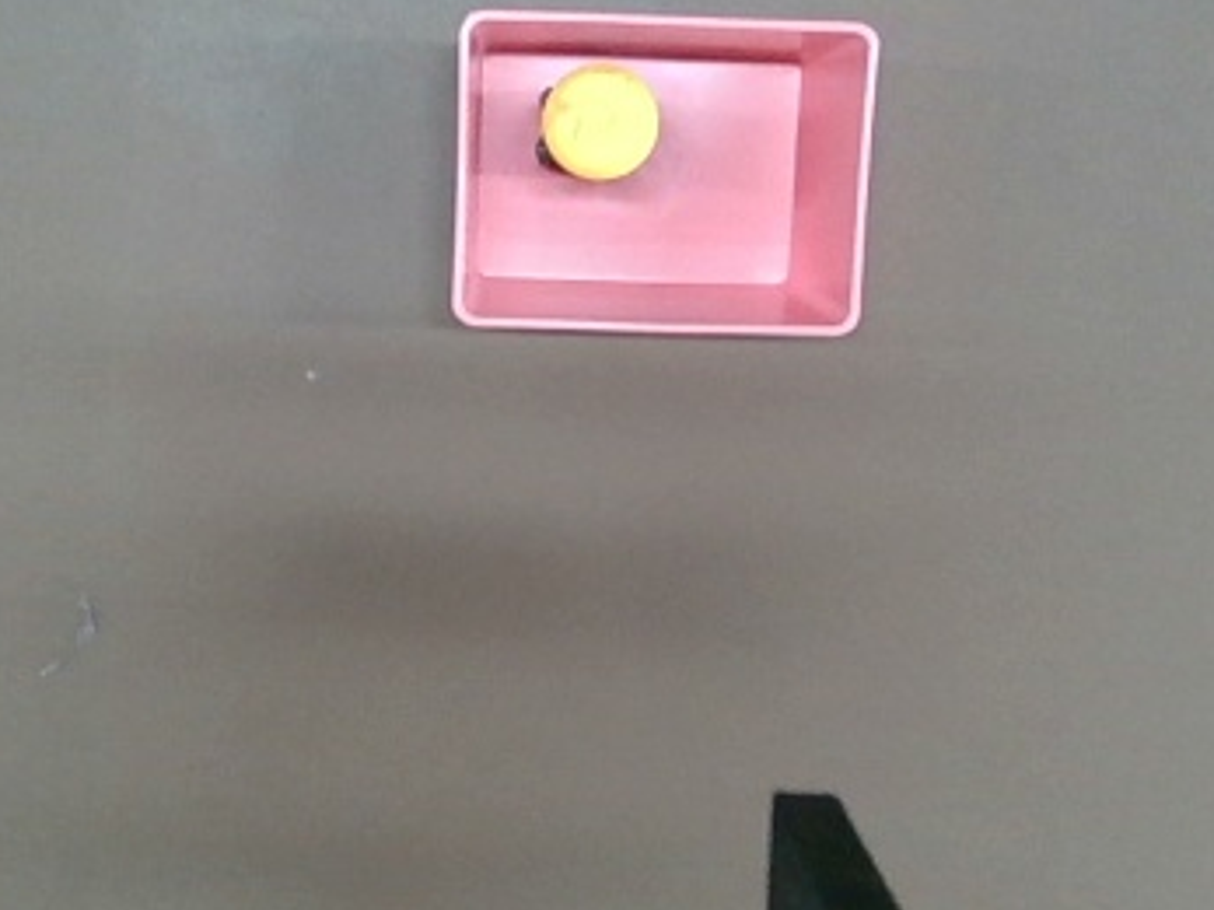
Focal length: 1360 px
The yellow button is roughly 40 millimetres across.
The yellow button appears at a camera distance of 453 millimetres.
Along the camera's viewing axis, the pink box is 489 millimetres out.
